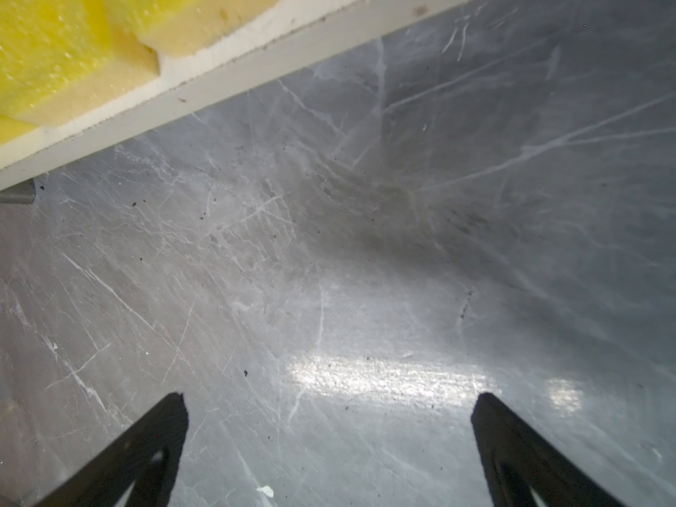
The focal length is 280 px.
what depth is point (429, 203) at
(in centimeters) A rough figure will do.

The depth is 13 centimetres.

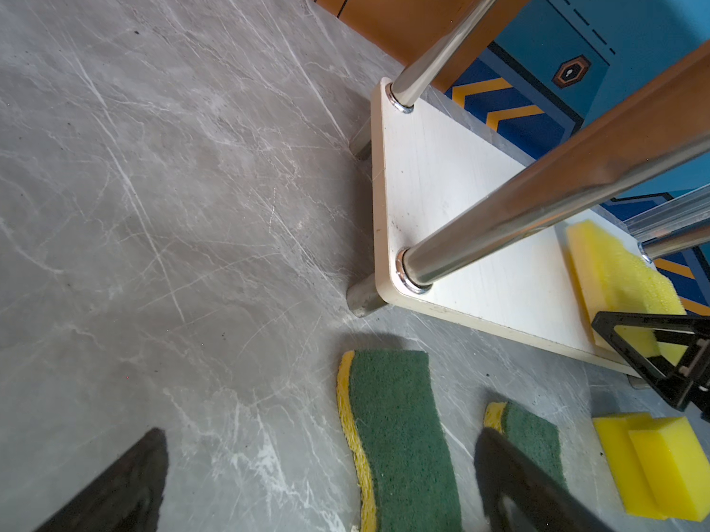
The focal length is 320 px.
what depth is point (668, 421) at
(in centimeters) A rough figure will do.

The depth is 37 centimetres.

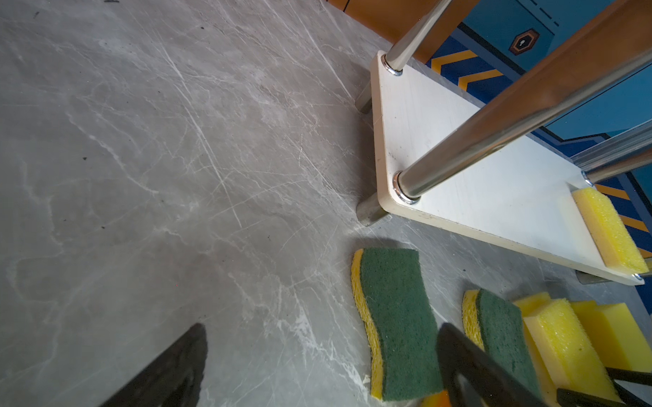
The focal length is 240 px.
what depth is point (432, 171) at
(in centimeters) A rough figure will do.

The depth is 18 centimetres.

